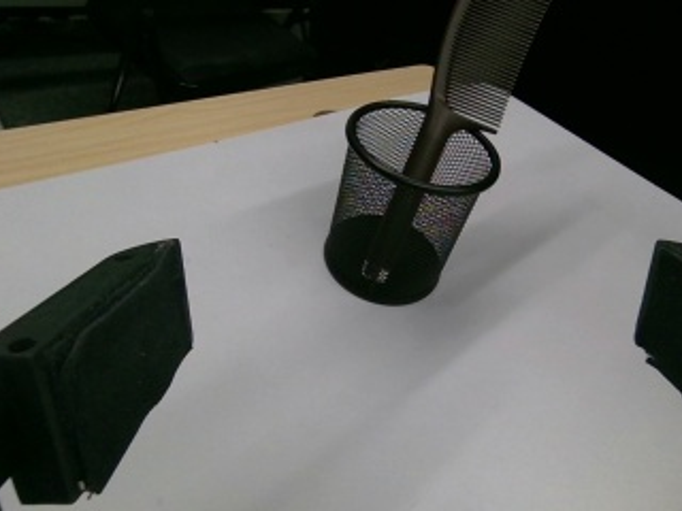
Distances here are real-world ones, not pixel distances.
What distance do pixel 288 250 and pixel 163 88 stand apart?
0.775 meters

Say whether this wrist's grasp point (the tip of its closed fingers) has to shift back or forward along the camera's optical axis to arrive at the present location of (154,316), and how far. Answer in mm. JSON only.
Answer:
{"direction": "back", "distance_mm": 28}

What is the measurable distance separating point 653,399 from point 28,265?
389mm

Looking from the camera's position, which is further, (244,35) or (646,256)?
(244,35)

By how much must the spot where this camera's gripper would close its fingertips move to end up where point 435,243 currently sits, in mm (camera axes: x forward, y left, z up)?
(157, -35, 9)

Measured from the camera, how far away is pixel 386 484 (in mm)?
221

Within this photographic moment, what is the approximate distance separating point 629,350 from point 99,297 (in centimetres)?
34.4

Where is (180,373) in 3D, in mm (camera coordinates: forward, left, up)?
(244, 82, -60)

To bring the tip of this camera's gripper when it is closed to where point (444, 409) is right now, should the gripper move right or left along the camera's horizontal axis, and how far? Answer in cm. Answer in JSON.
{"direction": "right", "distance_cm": 3.8}

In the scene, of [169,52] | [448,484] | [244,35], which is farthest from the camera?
[244,35]

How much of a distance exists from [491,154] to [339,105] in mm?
292

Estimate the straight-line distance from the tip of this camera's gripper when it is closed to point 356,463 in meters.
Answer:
0.153

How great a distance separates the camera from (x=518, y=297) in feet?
1.072

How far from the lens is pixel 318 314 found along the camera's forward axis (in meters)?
0.286

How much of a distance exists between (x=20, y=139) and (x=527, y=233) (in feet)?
1.353

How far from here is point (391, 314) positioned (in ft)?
0.970

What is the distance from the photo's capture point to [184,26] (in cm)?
103.7

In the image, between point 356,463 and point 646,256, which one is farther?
point 646,256

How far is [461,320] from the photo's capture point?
0.302 metres

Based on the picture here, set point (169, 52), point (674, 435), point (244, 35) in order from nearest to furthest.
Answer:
point (674, 435) < point (169, 52) < point (244, 35)

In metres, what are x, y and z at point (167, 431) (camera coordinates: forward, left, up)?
(0.223, 0.080, -0.082)

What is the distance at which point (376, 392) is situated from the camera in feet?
0.835

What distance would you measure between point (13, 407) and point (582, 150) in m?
0.577

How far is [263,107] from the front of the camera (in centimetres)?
48.3

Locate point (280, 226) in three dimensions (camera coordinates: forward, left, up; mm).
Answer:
(335, 42, 20)

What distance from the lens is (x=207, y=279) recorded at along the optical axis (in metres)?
0.290

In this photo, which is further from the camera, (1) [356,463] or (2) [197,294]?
(2) [197,294]
